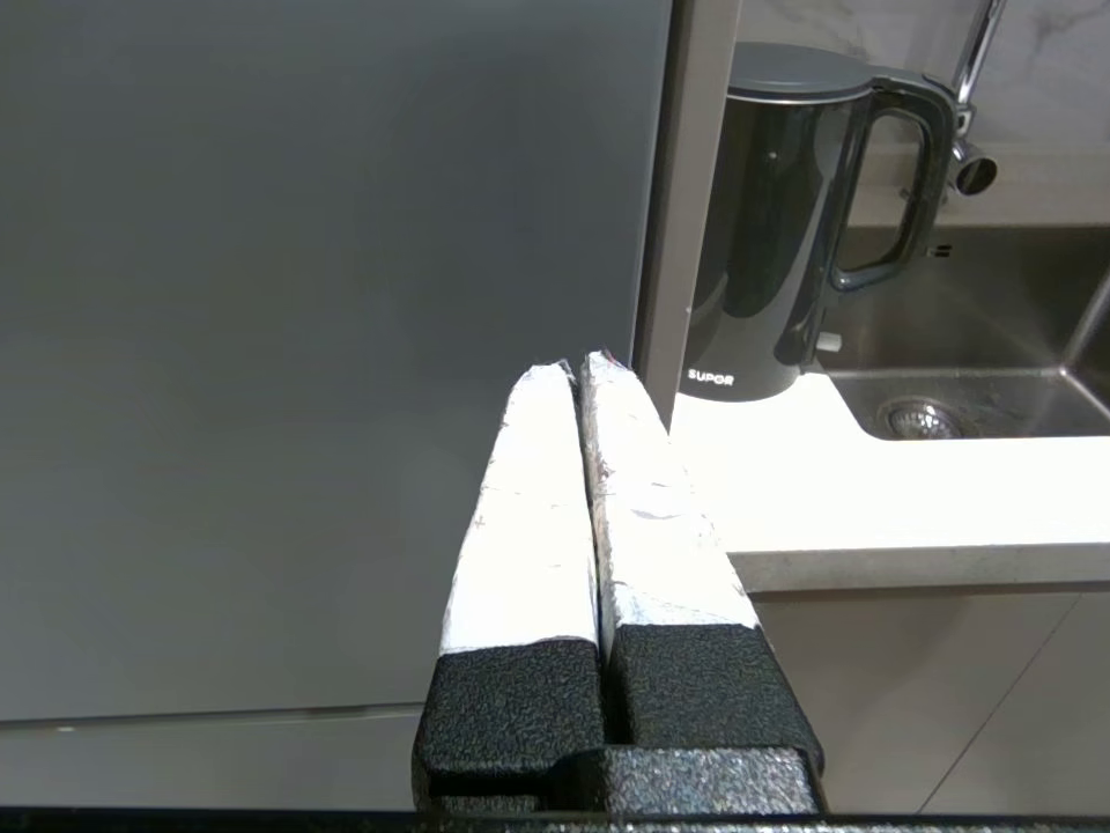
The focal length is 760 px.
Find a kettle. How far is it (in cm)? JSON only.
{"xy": [806, 96], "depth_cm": 42.2}
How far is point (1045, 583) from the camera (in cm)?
50.7
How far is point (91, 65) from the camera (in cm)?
22.8
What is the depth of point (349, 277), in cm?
27.7
